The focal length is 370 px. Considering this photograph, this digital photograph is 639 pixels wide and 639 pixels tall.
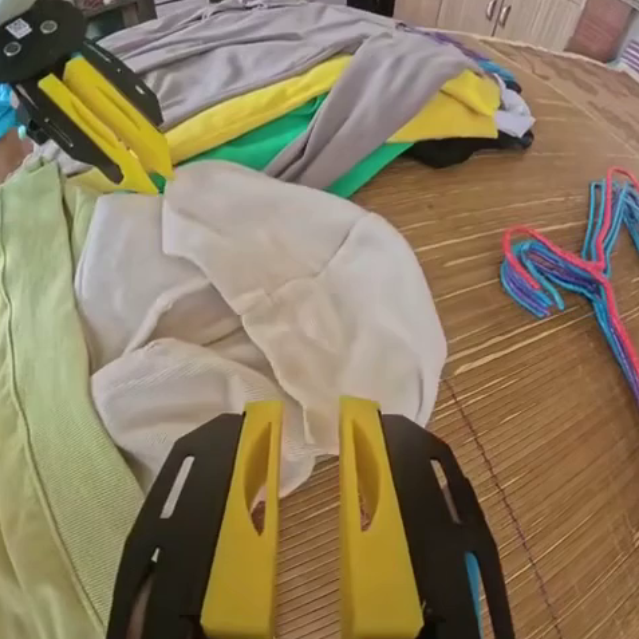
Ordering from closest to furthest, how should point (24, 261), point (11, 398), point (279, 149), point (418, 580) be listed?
point (418, 580) → point (11, 398) → point (24, 261) → point (279, 149)

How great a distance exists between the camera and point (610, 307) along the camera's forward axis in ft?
0.963

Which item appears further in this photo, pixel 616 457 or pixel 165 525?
pixel 616 457

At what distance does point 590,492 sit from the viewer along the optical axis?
0.247 meters

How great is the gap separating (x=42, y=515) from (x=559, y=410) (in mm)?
420

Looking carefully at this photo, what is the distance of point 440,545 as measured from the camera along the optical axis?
6.5 cm

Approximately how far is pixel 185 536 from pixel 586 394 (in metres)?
0.364

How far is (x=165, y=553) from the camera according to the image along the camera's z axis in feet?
0.198

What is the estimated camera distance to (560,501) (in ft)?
0.794

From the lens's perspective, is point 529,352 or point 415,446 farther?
point 529,352

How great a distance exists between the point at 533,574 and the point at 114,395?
0.330 metres

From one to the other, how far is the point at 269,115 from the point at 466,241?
9.90 inches

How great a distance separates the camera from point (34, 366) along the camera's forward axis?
0.795 ft

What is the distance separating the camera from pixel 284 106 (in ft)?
1.300

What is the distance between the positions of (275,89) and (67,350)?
348mm

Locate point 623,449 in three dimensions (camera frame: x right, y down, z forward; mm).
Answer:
(290, 104, 270)

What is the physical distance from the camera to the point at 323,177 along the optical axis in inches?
14.57

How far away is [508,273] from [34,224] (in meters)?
0.457

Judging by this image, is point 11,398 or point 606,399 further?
point 606,399

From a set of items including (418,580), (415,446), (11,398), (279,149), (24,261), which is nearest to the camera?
(418,580)

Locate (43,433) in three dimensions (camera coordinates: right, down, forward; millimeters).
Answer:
(-199, 71, 217)

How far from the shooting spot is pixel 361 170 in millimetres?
396

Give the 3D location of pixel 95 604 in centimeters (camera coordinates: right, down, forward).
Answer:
(-14.0, 16.6, 15.8)
